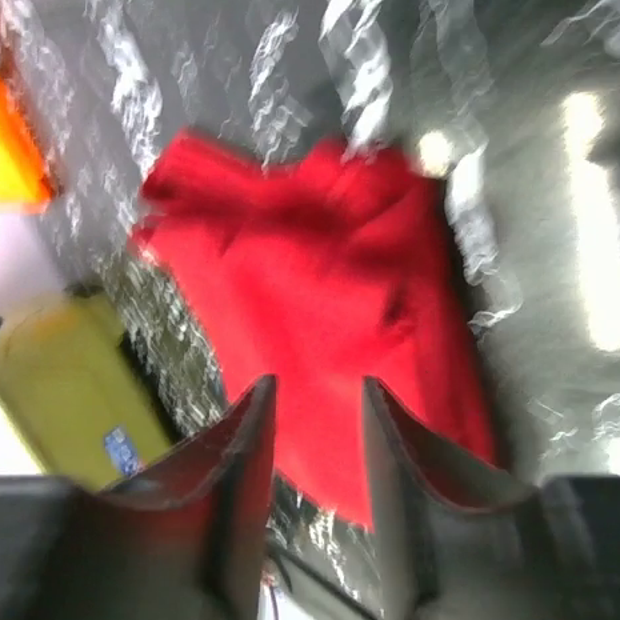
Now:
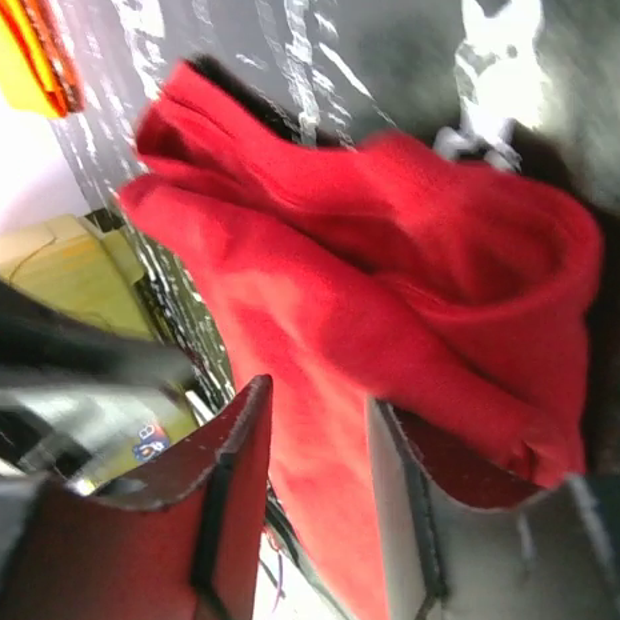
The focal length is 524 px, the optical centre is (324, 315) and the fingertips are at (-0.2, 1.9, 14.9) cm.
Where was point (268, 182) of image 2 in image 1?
[248, 195]
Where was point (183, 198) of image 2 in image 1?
[186, 221]
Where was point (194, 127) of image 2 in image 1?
[188, 173]
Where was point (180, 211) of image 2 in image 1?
[185, 230]
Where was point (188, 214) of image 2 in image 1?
[191, 230]
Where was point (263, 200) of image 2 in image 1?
[244, 210]
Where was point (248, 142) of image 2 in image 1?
[231, 173]
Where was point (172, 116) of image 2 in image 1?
[174, 167]
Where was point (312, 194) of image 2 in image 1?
[280, 193]
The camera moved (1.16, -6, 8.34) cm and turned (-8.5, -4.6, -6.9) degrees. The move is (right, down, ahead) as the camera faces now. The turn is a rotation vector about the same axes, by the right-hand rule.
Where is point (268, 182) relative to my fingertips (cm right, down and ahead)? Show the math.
Same point in image 1: (248, 195)
Lens distortion: small
With the camera's turn undone = (248, 195) rotated by (8.5, 4.6, 6.9) degrees = (308, 105)
Shift in y = 105 − 182 = -77 px
Pixels from centre = 105 − 315 = -210 px
Depth = (focal length × move down − pixels from centre × move ahead) / shift = (524 × (-6) − (-210) × 8.34) / (-77) = (-3144 − (-1751.4)) / (-77) = -1392.6 / (-77) = 18.1 cm
Right of the camera = (x − centre x) × depth / focal length = (268 − 324) × 18.1 / 524 = -1.9 cm
Down from the camera = (y − centre y) × depth / focal length = (182 − 315) × 18.1 / 524 = -4.6 cm
Offset = (right, down, depth) − fingertips = (-1.9, -4.6, 18.1) − (-0.2, 1.9, 14.9) = (-1.7, -6.5, 3.2) cm
Between the fingers? no
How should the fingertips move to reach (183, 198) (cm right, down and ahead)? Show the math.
Same point in image 1: (186, 221)
Lens distortion: small
With the camera's turn undone = (186, 221) rotated by (8.5, 4.6, 6.9) degrees = (243, 126)
Shift in y = 126 − 198 = -72 px
Pixels from centre = 126 − 315 = -189 px
Depth = (focal length × move down − pixels from centre × move ahead) / shift = (524 × (-6) − (-189) × 8.34) / (-72) = (-3144 − (-1576.26)) / (-72) = -1567.74 / (-72) = 21.8 cm
Right of the camera = (x − centre x) × depth / focal length = (183 − 324) × 21.8 / 524 = -5.9 cm
Down from the camera = (y − centre y) × depth / focal length = (198 − 315) × 21.8 / 524 = -4.9 cm
Offset = (right, down, depth) − fingertips = (-5.9, -4.9, 21.8) − (-0.2, 1.9, 14.9) = (-5.7, -6.8, 6.9) cm
Between the fingers? no
